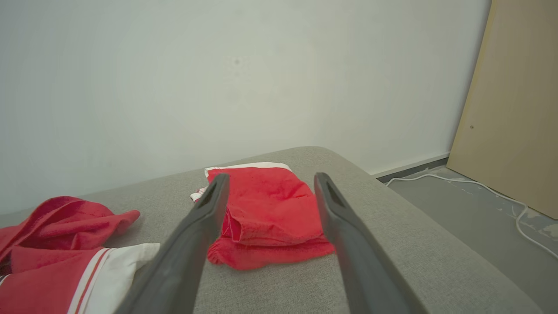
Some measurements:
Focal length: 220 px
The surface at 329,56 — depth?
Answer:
61.1 cm
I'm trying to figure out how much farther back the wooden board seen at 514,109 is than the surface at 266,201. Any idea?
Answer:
45.0 cm
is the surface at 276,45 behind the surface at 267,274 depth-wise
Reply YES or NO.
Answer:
YES
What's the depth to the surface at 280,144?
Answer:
67.3 cm
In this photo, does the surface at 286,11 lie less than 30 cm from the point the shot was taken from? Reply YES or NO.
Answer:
NO
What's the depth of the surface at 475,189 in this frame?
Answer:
85.4 cm
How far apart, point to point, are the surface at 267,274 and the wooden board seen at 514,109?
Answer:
104.0 cm
